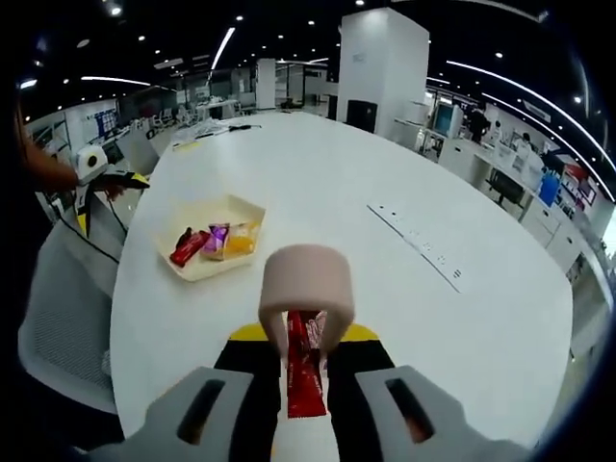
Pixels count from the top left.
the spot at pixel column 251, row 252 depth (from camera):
12.1 inches
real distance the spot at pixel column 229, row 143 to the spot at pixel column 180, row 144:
13.9 inches
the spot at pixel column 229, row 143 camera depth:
33.5 inches
